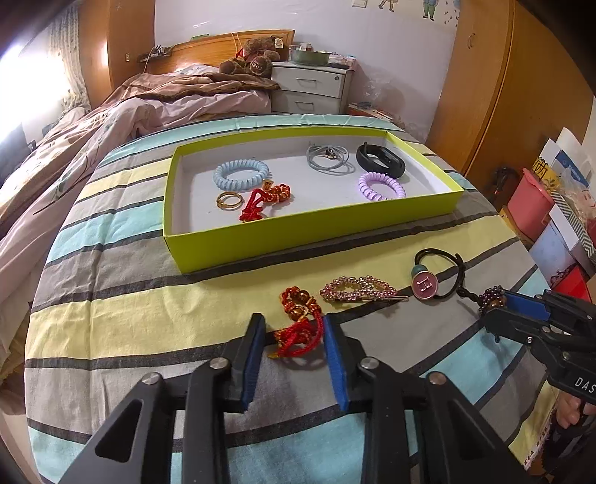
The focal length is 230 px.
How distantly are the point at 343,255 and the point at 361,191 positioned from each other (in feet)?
0.273

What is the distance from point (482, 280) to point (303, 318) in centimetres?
17.3

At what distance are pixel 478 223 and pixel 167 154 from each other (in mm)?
415

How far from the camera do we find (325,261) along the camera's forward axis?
6.29 inches

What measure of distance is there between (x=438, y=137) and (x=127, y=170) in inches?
58.10

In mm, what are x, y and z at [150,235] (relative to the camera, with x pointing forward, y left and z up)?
(159, 119, 21)

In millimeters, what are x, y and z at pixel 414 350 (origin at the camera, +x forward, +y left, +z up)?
(121, -74, -56)

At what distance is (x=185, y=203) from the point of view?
18.4cm

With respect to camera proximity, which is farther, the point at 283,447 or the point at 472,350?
the point at 472,350

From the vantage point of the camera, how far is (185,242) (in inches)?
4.76

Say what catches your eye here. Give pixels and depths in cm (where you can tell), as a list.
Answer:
- pink container [532,201]
- pink charm [425,285]: 14.3 cm
- white nightstand [308,89]: 94.5 cm
- pink rhinestone hair clip [354,288]: 14.4 cm
- lime-green tray [298,232]: 15.0 cm

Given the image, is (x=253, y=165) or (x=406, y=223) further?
(x=253, y=165)

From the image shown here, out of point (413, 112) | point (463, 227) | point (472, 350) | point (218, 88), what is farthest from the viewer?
point (413, 112)

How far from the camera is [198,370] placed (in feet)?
0.231

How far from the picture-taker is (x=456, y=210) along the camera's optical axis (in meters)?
0.222

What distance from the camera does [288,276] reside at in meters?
0.149

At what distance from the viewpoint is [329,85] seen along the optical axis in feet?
2.967

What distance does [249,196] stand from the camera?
0.193 m
